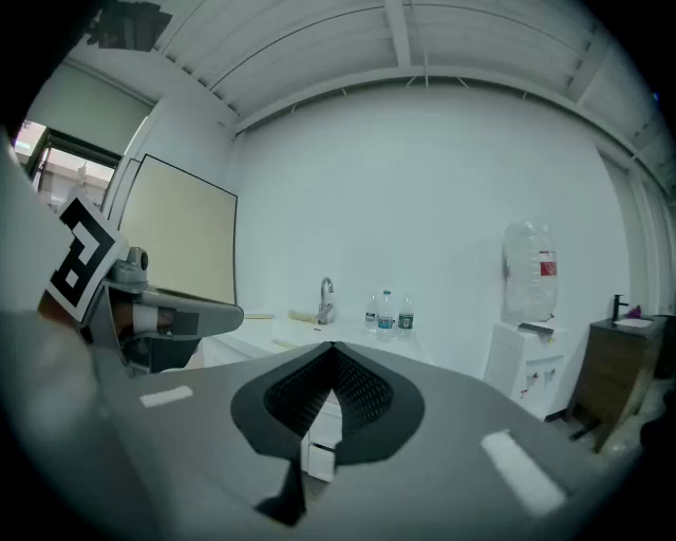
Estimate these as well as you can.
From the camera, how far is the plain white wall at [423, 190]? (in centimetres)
71.0 cm from the camera.
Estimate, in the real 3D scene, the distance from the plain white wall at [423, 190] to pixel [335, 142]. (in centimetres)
Estimated: 65.4 cm.
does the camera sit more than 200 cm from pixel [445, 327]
No
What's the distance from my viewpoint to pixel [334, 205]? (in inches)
Roughly 34.2 in from the viewpoint.
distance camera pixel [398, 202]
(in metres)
It's 0.749 m away.
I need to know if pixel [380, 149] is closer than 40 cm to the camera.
No
